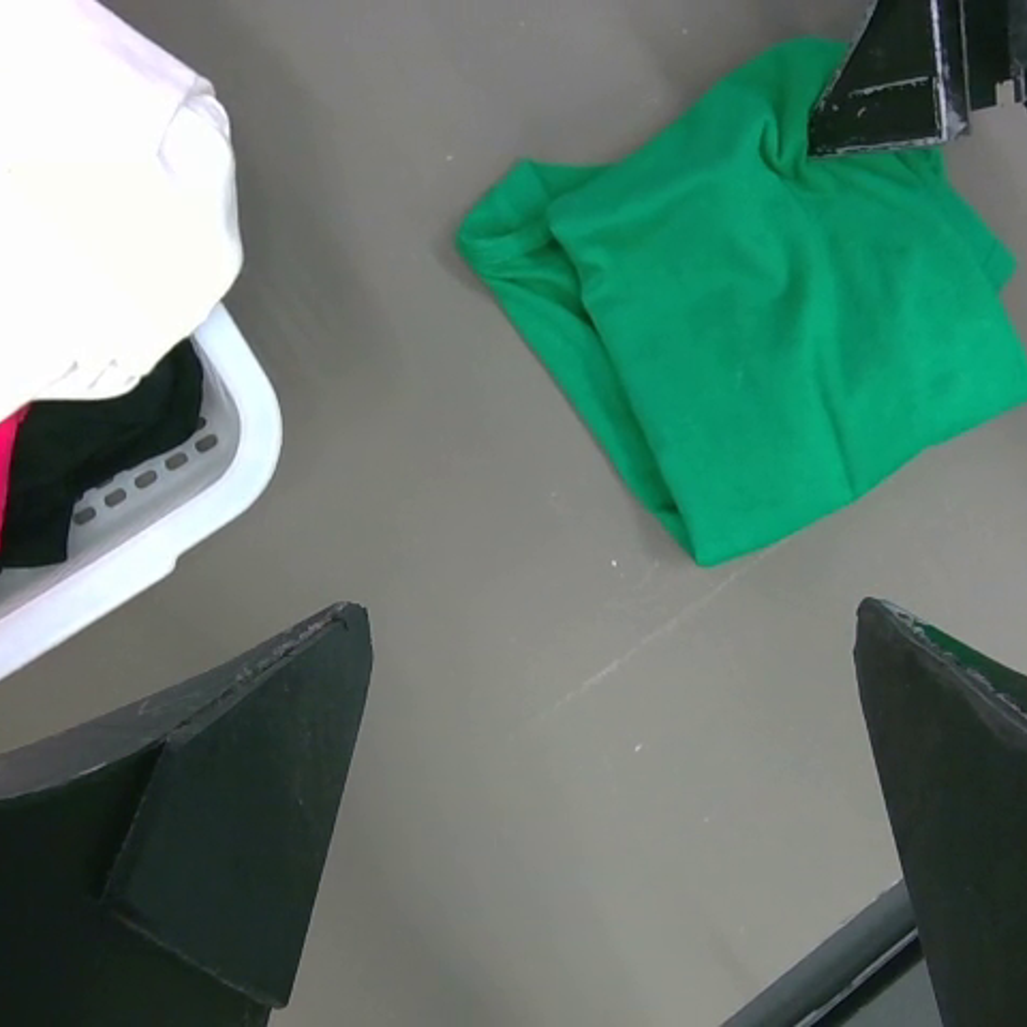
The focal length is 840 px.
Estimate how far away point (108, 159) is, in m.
0.274
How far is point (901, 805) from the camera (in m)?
0.124
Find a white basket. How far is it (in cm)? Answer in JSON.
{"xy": [234, 458], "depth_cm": 29.4}
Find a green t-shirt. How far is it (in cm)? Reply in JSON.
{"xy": [767, 322], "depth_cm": 38.6}
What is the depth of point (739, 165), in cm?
36.9
